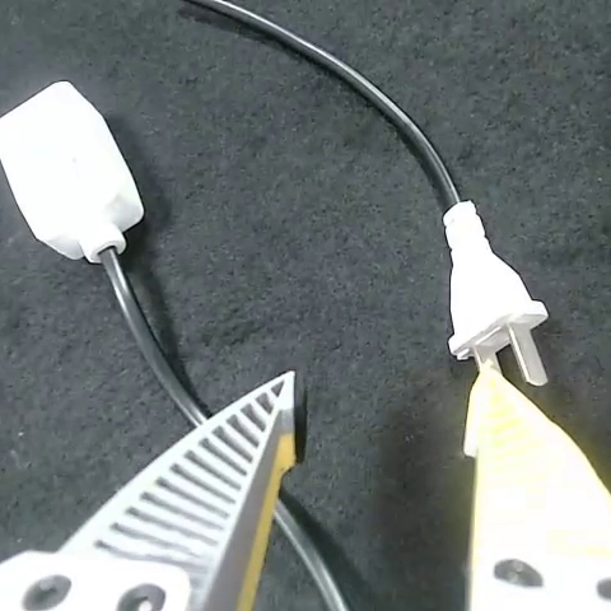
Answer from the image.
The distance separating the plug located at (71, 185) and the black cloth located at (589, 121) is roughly 0.15 m.
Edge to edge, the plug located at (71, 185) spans 0.03 m.
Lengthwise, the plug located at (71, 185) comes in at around 0.05 m.
